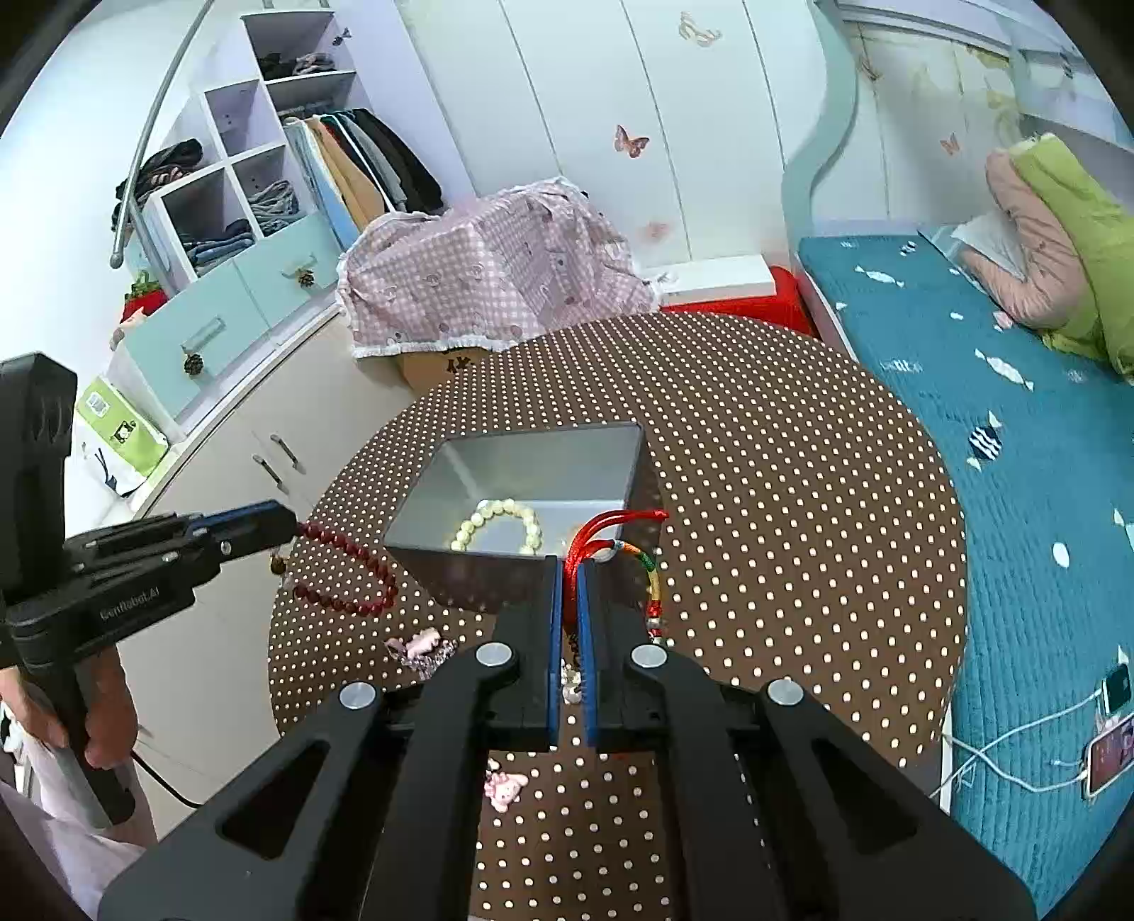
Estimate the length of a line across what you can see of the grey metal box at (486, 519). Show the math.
Actual size ~ 15.5 cm
Edges: (410, 572), (625, 423)
Size in the image = sqrt((625 - 410)**2 + (572 - 423)**2) = 262 px
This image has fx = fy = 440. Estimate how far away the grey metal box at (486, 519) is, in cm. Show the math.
Distance = focal length * actual size / size in the image = 440 * 15.5 / 262 = 26.0 cm
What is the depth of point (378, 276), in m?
1.016
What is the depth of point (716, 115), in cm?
105.0
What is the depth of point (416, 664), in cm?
24.2
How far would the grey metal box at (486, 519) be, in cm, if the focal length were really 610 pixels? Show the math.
Distance = focal length * actual size / size in the image = 610 * 15.5 / 262 = 36.1 cm
